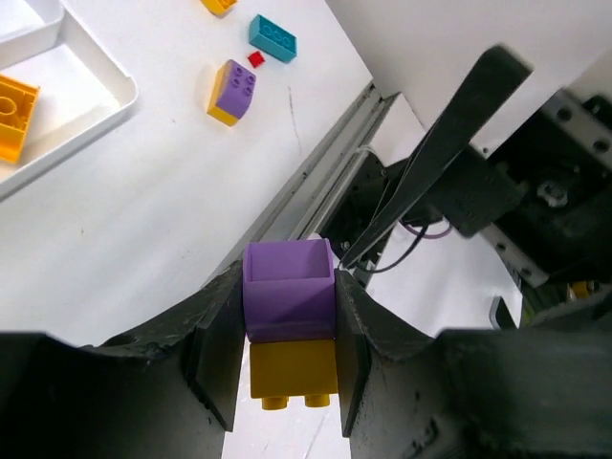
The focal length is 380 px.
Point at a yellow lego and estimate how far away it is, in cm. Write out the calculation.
Position in the image: (288, 368)
Endpoints: (291, 341), (294, 395)
Span in the image = √((294 - 291)² + (395 - 341)²) = 54 px
Real span ≈ 1.9 cm
Distance from the camera = focal length × real span / span in the image = 380 × 1.9 / 54 = 13.4 cm
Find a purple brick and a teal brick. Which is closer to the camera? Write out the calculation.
Purple brick: at (288, 279), depth ≈ 13.0 cm
Teal brick: at (266, 35), depth ≈ 47.9 cm
Compare the depths: 13.0 < 47.9
Closer: purple brick
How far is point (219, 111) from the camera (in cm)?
41.1
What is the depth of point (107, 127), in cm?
33.4
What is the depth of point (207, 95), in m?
0.421
